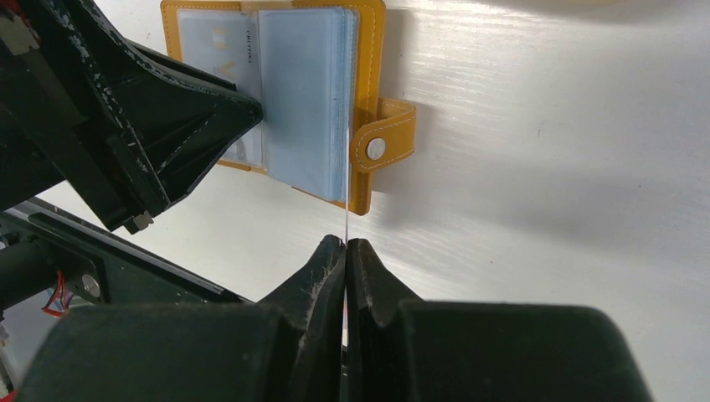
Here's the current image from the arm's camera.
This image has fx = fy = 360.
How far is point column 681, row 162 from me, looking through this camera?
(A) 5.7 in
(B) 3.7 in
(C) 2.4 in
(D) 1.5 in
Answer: (A)
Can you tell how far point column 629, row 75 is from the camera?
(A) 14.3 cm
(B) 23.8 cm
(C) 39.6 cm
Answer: (A)
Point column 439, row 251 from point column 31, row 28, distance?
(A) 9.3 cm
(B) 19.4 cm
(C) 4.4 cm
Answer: (B)
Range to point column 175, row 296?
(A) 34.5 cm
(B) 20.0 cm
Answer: (A)
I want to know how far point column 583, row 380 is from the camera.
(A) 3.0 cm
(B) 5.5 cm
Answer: (A)
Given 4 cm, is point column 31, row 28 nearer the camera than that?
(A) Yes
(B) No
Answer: (B)
